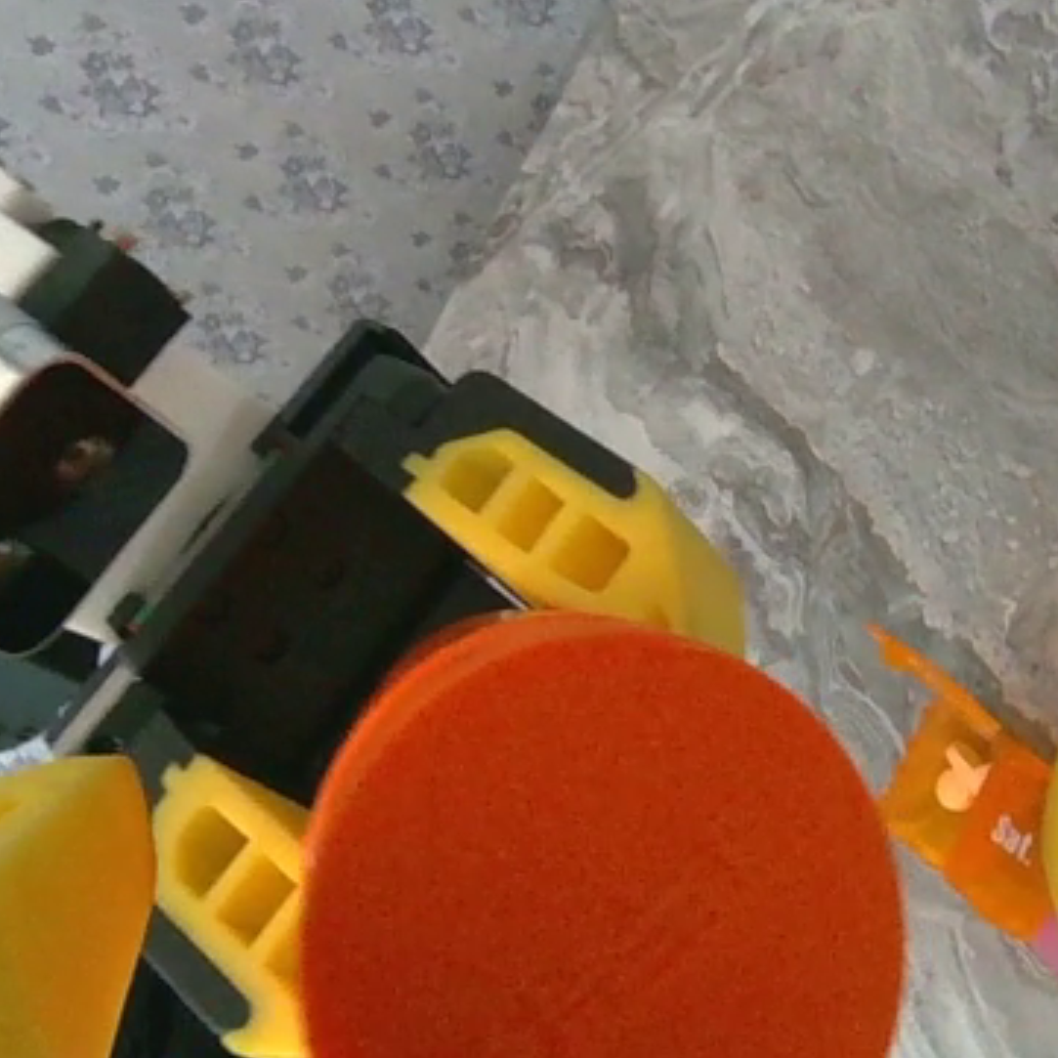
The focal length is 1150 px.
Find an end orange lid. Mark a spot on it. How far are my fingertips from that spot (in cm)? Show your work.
Where the fingertips would meet: pixel (597, 801), depth ≈ 9.3 cm
End orange lid: pixel (596, 848), depth ≈ 8.9 cm
Ahead = object depth − fingertip depth = 8.9 − 9.3 = -0.4 cm
Right of the fingertips ≈ 0.0 cm
Down from the fingertips ≈ 0.2 cm
Distance = √(ahead² + right² + down²) = √((-0.4)² + 0.0² + 0.2²) = 0.4 cm
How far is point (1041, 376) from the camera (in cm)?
35.6
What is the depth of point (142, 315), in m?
0.17
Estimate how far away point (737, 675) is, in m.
0.10
